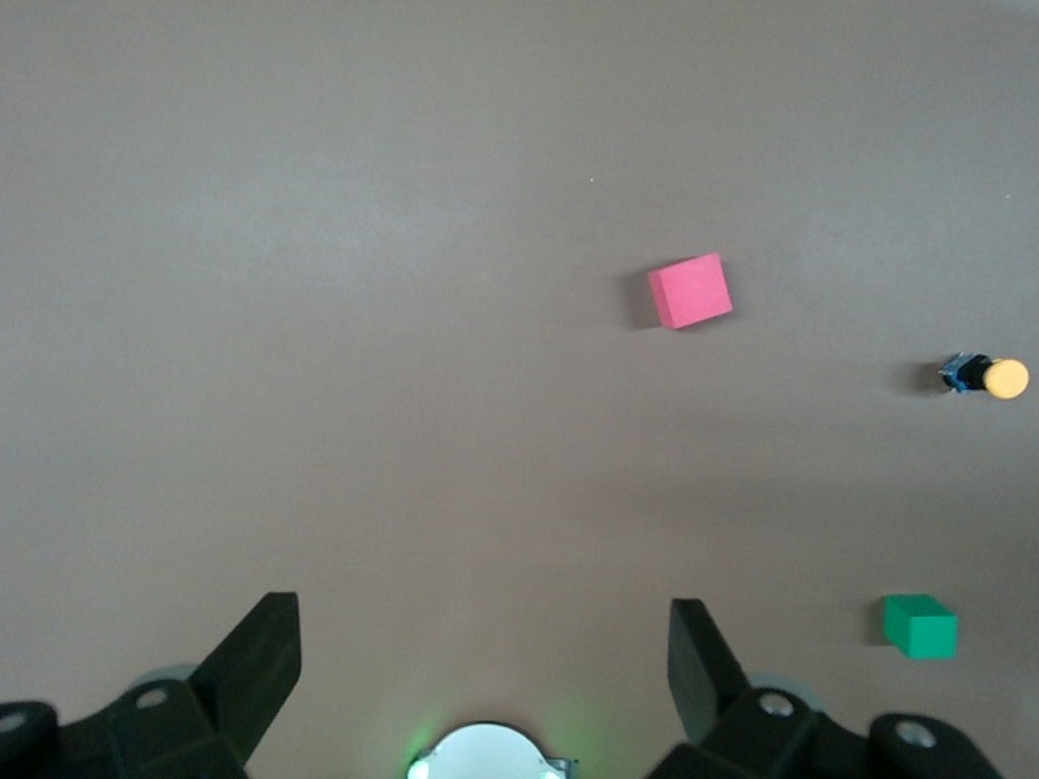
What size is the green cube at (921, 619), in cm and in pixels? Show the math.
Real span ≈ 6.9 cm
Edge pixels: (921, 594), (921, 658)
Apparent span = 658 − 594 = 64 px
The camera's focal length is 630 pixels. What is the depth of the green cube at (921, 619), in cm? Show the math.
Distance from the camera = focal length × real span ÷ apparent span = 630 × 6.9 ÷ 64 = 67.9 cm
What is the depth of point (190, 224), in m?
0.666
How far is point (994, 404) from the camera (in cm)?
68.3
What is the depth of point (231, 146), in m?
0.653
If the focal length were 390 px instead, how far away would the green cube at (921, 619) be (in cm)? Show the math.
Distance from the camera = focal length × real span ÷ apparent span = 390 × 6.9 ÷ 64 = 42.0 cm
